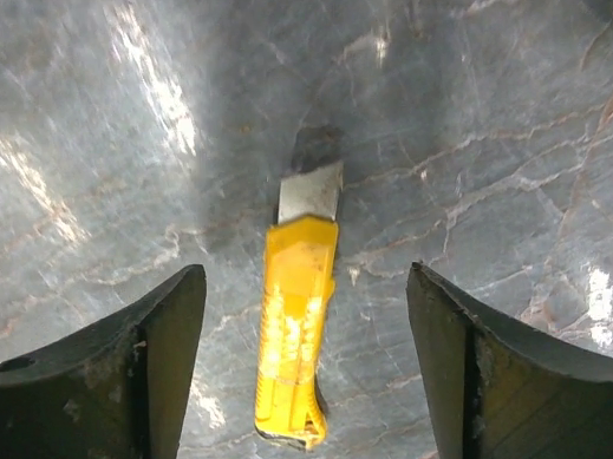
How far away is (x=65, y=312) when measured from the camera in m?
0.178

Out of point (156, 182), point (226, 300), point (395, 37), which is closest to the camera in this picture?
point (395, 37)

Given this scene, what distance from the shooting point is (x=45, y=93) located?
129 millimetres

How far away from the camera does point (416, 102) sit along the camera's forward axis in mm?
130

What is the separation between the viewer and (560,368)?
0.069 meters

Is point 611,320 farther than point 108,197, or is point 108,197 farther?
point 611,320

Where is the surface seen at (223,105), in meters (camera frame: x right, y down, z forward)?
(-0.024, -0.035, 0.131)

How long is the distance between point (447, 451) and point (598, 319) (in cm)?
11.1

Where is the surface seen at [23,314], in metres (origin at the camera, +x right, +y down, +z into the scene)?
(-0.110, 0.033, 0.179)

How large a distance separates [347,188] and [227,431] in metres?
0.144

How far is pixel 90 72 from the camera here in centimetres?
12.6

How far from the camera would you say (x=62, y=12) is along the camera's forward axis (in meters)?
0.117

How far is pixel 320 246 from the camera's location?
144 millimetres

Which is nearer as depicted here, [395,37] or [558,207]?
[395,37]

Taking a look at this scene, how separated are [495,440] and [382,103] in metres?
0.090

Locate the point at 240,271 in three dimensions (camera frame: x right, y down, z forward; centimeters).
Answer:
(-2.4, 1.5, 16.6)

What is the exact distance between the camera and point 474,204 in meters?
0.150

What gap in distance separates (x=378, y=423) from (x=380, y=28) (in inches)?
6.91

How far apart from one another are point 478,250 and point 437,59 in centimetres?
7.0

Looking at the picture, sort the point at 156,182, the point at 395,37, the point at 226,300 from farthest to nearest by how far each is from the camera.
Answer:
the point at 226,300
the point at 156,182
the point at 395,37

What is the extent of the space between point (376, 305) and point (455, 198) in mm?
52

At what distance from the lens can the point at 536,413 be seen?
0.212 feet

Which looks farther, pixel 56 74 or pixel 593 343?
pixel 593 343
